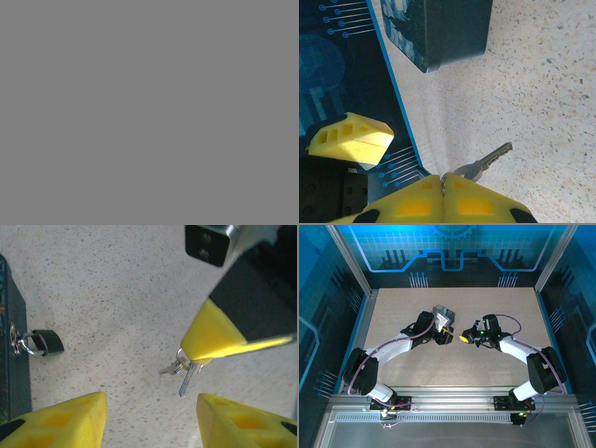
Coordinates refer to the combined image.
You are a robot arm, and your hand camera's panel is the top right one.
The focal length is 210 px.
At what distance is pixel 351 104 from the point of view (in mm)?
678

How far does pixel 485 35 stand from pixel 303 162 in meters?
0.201

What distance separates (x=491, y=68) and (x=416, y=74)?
0.257 meters

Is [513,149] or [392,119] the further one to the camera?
[392,119]

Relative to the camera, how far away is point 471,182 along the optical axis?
8.3cm

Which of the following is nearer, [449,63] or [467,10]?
[467,10]

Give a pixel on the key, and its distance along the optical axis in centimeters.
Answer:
(486,162), 10.9 centimeters

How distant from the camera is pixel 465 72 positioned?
0.933 feet

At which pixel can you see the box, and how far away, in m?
[440,25], 0.183 m

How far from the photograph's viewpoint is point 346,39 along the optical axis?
0.663 m

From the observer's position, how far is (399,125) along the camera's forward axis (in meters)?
0.751

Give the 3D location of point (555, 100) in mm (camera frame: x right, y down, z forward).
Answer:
(91, -10, 178)

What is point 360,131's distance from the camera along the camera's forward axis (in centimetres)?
14.2

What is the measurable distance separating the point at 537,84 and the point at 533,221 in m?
0.152

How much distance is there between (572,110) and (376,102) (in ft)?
2.114

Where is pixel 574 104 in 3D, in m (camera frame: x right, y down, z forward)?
(0.098, -0.005, 0.165)

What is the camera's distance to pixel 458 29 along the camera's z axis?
196 millimetres

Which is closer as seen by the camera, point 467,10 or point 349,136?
point 349,136

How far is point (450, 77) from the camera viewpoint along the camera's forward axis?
12.83 inches
